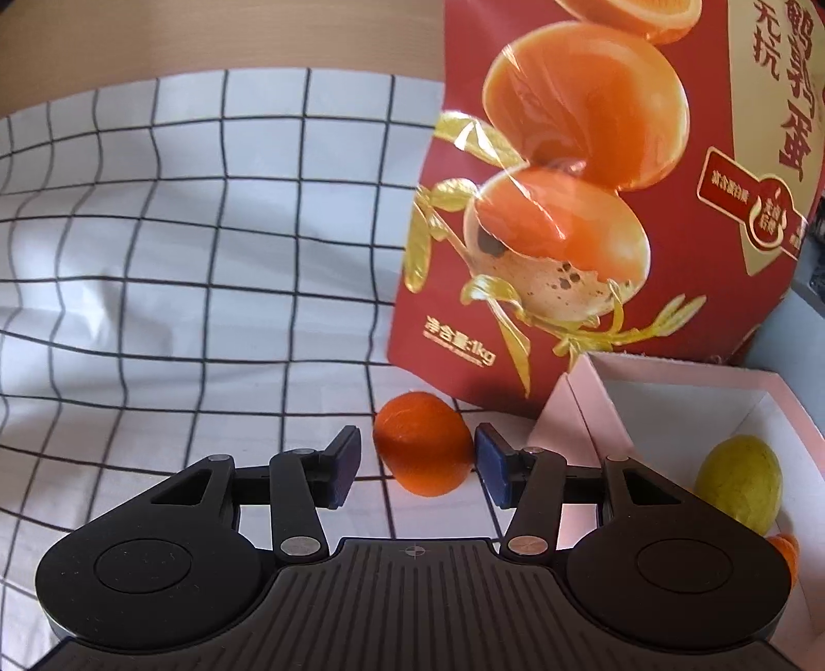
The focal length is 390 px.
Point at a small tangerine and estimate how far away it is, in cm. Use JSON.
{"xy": [423, 443], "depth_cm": 13.3}
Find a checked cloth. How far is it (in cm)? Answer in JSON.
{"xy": [155, 258], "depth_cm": 16.5}
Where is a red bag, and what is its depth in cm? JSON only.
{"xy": [593, 181], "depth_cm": 13.6}
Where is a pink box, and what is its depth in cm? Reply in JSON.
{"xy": [578, 408], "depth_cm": 15.3}
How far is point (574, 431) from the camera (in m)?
0.154
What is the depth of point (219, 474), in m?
0.080
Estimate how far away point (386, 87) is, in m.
0.181
